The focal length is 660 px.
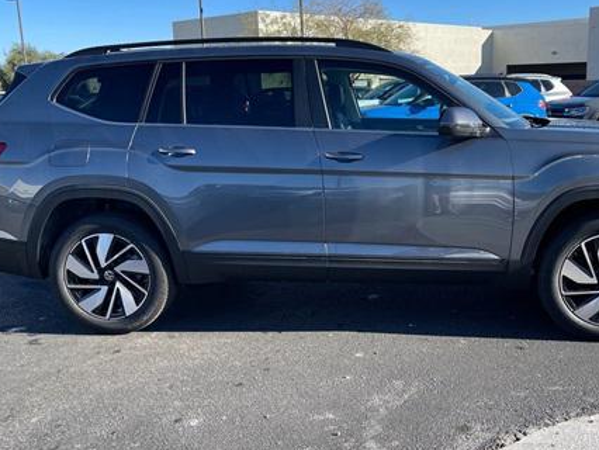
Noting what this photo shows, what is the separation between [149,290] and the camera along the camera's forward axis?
14.8 feet

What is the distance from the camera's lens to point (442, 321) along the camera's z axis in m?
4.54

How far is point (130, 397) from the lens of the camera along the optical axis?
3720mm

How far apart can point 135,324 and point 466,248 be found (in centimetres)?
225

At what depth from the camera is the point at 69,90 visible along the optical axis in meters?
4.58

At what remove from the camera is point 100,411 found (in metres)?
3.58

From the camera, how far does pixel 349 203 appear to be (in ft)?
13.4

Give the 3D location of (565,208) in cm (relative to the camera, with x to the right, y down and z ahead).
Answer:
(163, -10, 393)

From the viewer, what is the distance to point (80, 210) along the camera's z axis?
15.3 ft

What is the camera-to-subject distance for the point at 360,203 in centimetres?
406

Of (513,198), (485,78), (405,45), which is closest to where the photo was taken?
(513,198)

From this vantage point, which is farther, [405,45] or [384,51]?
[405,45]

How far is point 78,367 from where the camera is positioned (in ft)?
13.7

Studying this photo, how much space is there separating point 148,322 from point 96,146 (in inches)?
47.6

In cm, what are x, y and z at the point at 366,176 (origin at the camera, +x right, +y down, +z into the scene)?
(41, -30, 402)

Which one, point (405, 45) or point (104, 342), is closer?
point (104, 342)

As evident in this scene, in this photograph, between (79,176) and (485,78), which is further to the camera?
(485,78)

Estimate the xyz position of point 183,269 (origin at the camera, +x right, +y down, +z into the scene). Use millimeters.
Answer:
(-752, 288, 4436)

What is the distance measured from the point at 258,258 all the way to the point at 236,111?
95 centimetres

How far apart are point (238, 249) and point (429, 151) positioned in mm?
1363

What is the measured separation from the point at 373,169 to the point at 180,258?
1.40 metres

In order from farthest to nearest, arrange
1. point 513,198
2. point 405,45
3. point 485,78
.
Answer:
point 405,45
point 485,78
point 513,198

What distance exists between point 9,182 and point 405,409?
9.75 ft
